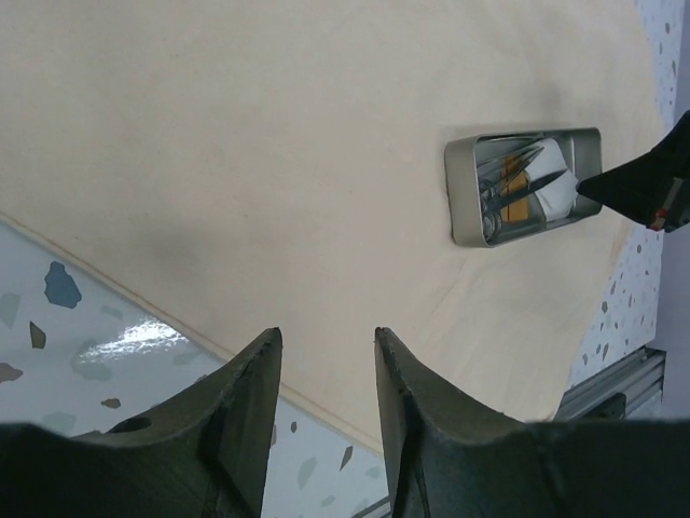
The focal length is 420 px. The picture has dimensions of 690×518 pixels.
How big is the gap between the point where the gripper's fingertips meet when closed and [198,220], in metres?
0.111

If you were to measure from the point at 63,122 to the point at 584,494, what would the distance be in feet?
0.719

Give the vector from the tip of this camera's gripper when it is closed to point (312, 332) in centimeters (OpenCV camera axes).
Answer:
(-1.8, 2.1, 12.4)

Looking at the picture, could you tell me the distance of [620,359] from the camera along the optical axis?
24.86 inches

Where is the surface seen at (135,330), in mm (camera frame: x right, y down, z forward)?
(-107, 34, 206)

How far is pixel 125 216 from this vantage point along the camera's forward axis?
198 mm

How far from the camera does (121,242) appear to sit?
198 mm

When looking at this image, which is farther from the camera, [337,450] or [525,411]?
[525,411]

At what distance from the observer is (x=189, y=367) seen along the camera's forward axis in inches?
8.85

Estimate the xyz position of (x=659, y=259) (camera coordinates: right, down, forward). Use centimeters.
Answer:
(51.4, -0.5, 69.5)

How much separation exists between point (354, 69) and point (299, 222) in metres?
0.106

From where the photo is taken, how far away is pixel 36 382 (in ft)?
0.601

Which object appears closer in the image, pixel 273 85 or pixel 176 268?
pixel 176 268

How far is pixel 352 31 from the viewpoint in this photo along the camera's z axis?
26.5cm

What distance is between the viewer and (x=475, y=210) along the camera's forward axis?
1.086 ft

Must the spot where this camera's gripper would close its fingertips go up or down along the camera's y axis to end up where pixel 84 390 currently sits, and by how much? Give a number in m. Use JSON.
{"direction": "down", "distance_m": 0.035}

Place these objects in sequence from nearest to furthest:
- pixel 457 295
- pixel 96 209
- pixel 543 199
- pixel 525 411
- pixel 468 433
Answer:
pixel 468 433
pixel 96 209
pixel 457 295
pixel 543 199
pixel 525 411

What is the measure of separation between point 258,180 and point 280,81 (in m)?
0.059

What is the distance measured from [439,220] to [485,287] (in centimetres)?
9.1

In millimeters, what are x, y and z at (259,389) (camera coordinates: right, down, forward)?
(-23, 31, 103)

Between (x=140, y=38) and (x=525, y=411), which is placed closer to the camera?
(x=140, y=38)

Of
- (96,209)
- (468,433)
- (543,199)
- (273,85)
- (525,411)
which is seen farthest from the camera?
(525,411)

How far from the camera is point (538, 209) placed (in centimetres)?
40.5

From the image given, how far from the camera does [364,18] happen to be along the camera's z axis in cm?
27.1

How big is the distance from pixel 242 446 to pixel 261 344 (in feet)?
0.127

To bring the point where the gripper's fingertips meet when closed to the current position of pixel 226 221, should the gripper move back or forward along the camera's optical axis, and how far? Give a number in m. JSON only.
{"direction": "forward", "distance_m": 0.080}
